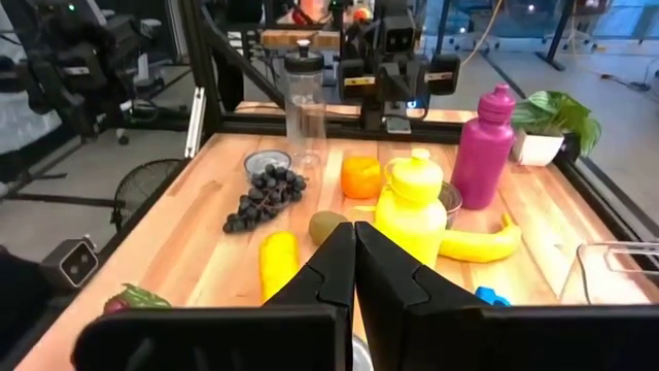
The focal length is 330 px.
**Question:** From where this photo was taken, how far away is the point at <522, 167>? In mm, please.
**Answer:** 649 mm

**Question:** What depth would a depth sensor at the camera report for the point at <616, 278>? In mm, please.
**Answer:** 431 mm

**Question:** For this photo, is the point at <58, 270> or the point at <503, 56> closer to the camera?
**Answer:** The point at <58, 270>

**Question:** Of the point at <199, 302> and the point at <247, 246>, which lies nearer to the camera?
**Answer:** The point at <199, 302>

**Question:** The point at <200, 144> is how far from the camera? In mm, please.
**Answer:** 727 mm

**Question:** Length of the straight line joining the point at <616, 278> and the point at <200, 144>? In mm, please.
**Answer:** 746 mm

